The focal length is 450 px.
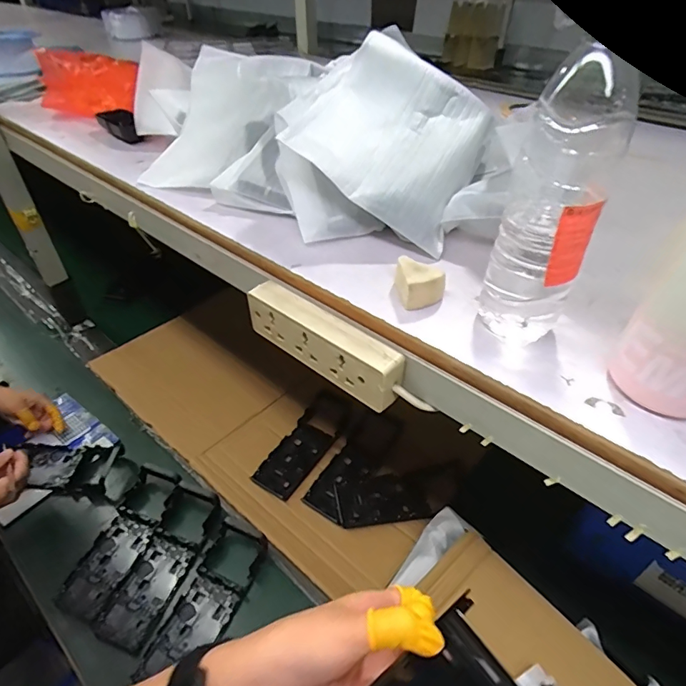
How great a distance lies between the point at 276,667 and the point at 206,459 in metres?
0.60

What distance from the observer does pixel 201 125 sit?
25.00 inches

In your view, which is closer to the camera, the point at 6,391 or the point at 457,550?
the point at 457,550

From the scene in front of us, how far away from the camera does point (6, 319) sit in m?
1.11

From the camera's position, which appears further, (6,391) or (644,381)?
(6,391)

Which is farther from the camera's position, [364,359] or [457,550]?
[457,550]

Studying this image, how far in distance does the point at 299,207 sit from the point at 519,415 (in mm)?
320

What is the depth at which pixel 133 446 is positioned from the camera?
32.84 inches

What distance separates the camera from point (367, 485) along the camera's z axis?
77.0 centimetres

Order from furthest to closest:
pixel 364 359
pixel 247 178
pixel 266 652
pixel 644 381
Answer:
pixel 247 178, pixel 364 359, pixel 644 381, pixel 266 652

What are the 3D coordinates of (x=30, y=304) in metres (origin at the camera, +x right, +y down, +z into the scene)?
(-0.798, -0.099, 1.159)

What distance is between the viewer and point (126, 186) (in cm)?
58.8

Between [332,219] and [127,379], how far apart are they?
686 mm

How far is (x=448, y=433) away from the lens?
2.628ft

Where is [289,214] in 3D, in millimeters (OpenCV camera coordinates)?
(-61, -146, 518)

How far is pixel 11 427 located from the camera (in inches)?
34.46

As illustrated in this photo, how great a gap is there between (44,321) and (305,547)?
0.87 metres

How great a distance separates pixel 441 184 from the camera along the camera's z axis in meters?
0.47

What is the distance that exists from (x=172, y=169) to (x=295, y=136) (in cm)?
22.7

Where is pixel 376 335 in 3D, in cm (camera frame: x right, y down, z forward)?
(2.9, -0.7, 40.0)

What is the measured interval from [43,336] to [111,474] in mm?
480

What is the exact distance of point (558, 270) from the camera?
321mm

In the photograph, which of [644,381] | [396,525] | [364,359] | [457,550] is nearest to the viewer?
[644,381]
